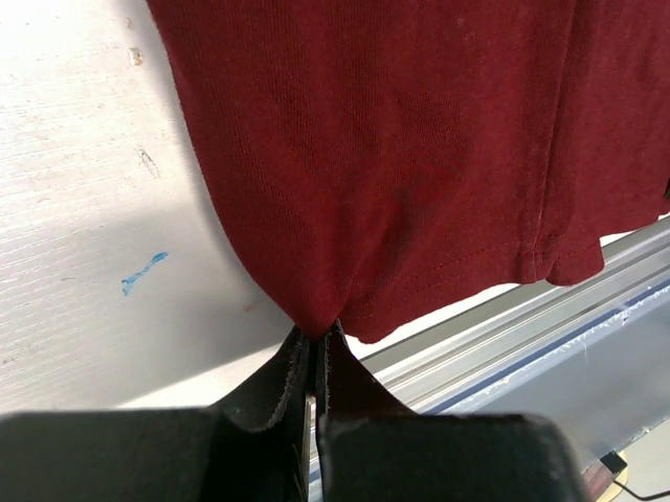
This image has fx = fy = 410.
From the camera's viewpoint, the closer of point (280, 278) and point (646, 45) is point (280, 278).
From the camera's viewpoint, the closer of point (131, 89) and point (516, 21) is point (131, 89).
In camera coordinates, point (542, 88) has a depth of 13.4 centimeters.
Of point (265, 335) and point (138, 56), the more distant from the viewpoint is point (265, 335).
Measured in 3D, the distance from point (542, 88) to point (646, 45) is 4.9 centimeters.
